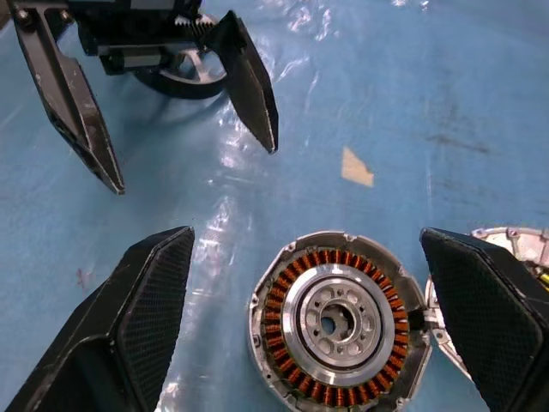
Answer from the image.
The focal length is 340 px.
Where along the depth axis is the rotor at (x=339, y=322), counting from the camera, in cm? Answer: 17.3 centimeters
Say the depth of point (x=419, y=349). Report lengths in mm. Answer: 166 millimeters
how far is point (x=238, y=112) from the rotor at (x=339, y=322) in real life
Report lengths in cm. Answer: 11.8 centimeters
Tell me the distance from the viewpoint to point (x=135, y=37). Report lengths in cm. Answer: 16.1 centimeters
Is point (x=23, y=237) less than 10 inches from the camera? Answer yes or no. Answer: yes
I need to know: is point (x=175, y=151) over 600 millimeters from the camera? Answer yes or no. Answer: no
